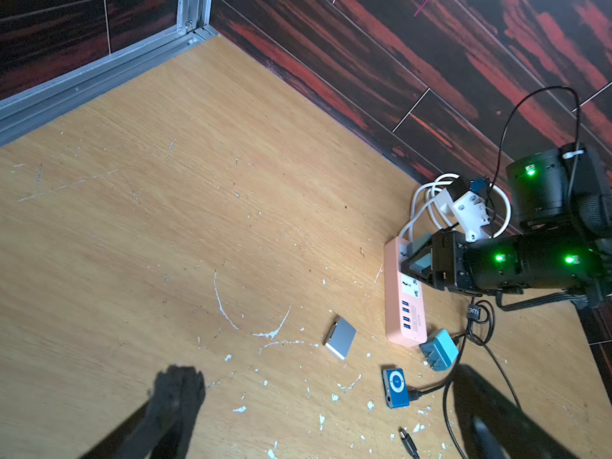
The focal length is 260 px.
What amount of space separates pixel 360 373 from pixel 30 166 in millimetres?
414

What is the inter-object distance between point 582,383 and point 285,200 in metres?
0.70

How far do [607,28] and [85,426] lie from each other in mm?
757

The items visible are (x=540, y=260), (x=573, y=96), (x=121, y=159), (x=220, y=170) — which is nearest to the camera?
(x=540, y=260)

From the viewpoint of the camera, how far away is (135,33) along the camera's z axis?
1.482ft

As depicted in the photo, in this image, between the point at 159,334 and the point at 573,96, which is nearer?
the point at 159,334

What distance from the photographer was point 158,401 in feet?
0.26

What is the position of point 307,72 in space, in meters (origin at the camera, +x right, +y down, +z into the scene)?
(0.006, -0.296, 0.521)

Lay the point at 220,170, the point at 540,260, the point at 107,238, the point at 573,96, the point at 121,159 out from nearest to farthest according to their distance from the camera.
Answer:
the point at 540,260
the point at 107,238
the point at 121,159
the point at 220,170
the point at 573,96

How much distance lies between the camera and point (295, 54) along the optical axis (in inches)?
19.96

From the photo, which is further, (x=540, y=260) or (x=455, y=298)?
(x=455, y=298)

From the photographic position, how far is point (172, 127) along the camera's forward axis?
373 mm

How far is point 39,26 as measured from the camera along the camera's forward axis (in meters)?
0.34

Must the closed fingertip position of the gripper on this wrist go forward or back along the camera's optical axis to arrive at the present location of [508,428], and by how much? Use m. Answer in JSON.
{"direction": "back", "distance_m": 0.029}

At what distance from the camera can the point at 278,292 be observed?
32.0 centimetres

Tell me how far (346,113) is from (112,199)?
44.5cm

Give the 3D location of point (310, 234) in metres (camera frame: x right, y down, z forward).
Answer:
(0.009, 0.007, 0.383)

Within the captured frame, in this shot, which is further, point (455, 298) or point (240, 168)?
point (455, 298)

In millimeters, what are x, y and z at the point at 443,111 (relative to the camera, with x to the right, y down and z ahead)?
(272, -219, 495)

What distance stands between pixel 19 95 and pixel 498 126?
2.419 ft

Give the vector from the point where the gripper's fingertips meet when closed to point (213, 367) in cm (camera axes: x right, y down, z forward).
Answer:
(-9.6, 7.5, 16.2)

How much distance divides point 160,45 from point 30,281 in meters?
0.40

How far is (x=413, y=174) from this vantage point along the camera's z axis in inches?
23.83

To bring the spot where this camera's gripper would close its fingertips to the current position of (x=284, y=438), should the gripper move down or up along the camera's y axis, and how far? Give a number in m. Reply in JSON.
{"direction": "down", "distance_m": 0.140}

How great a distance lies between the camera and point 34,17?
33.3cm

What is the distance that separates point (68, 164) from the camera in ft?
0.96

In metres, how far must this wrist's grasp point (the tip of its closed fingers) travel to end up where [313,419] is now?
0.22
